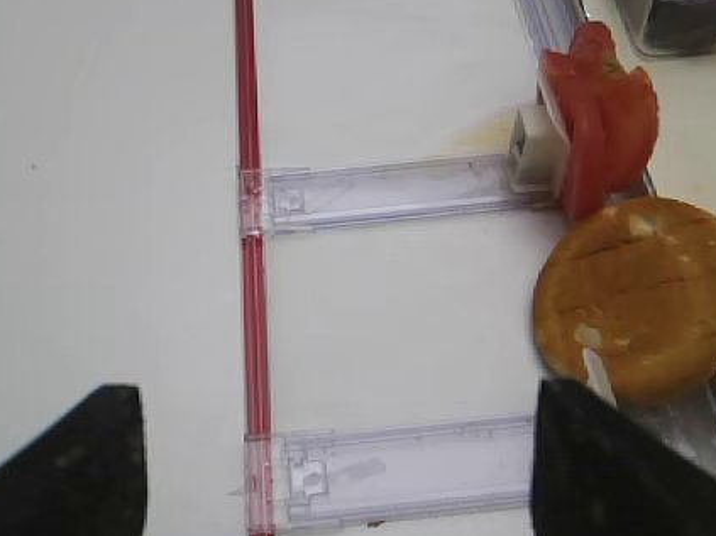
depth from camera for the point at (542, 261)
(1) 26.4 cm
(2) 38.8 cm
(2)

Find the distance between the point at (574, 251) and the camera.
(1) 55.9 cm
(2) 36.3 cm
(2)

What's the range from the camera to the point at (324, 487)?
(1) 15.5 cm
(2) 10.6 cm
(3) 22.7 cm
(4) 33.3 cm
(4)

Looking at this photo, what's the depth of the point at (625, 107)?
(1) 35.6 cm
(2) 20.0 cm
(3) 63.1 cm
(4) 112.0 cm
(1)

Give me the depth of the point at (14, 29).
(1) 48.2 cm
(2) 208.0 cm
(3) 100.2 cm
(1)

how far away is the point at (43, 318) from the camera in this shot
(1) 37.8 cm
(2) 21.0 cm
(1)

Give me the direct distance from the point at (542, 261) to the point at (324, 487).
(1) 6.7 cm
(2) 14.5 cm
(2)

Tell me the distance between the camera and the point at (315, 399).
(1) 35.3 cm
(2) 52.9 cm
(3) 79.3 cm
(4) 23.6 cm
(1)

